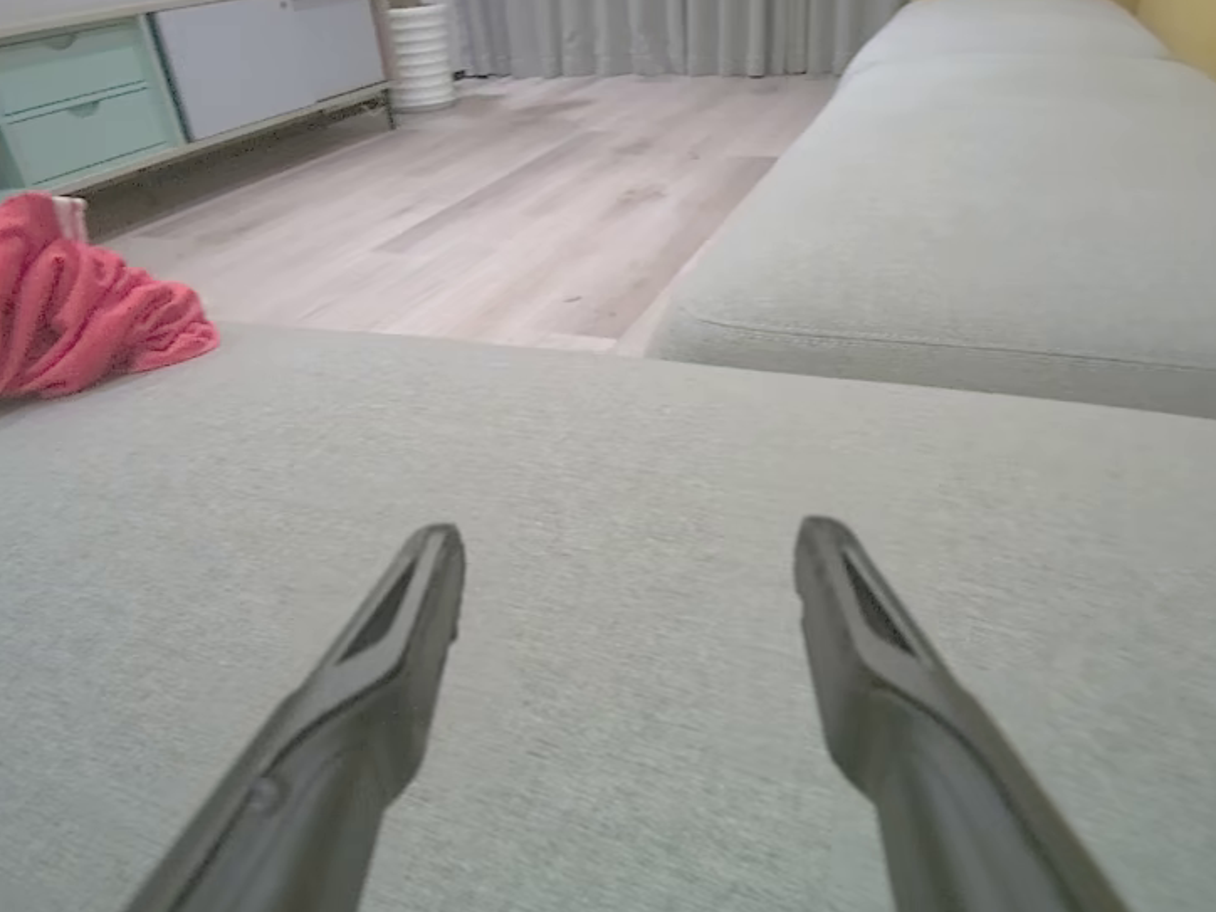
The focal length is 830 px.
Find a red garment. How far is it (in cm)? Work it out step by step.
Pixel: (74, 319)
Edge pixels: (30, 191), (86, 385)
Size in pixels = √((86 - 30)² + (385 - 191)²) = 202 px
Real size ≈ 11.1 cm
Depth = focal length · real size / size in pixels = 830 · 11.1 / 202 = 45.6 cm
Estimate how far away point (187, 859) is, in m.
0.063
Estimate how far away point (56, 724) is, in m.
0.255
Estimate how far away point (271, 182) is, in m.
2.491
